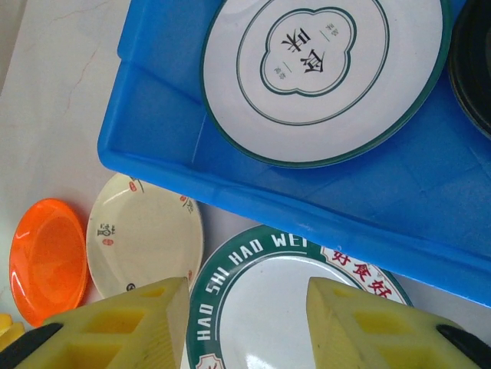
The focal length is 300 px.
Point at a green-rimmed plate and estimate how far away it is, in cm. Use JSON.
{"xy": [312, 81], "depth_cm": 23.2}
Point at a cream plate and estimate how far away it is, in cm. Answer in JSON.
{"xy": [146, 227], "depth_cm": 30.9}
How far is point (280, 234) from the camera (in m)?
0.23
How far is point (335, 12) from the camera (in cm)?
22.9
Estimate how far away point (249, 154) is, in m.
0.23
